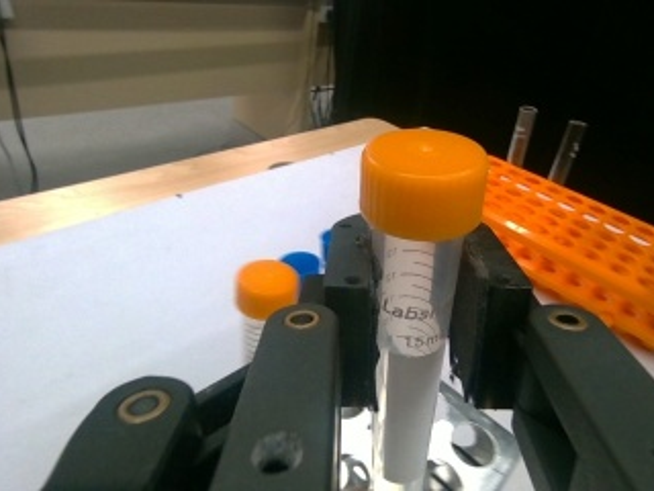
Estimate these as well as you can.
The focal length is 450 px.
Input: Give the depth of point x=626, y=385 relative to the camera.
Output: 5.5 centimeters
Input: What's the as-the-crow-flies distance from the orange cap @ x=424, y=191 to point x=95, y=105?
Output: 164.9 centimeters
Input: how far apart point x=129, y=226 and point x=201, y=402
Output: 35.3 centimeters
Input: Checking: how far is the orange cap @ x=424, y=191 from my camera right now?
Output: 7.6 centimeters
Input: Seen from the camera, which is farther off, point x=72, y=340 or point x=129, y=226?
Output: Point x=129, y=226
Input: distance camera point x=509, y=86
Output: 114.9 centimeters
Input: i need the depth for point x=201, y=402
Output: 7.0 centimeters
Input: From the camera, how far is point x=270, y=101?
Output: 203.3 centimeters
